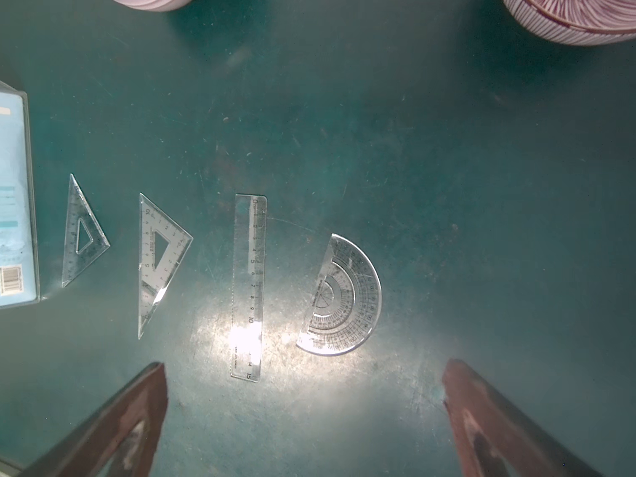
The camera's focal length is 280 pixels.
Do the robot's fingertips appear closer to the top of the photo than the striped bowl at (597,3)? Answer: no
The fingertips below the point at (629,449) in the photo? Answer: no
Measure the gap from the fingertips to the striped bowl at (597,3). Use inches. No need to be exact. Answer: 9
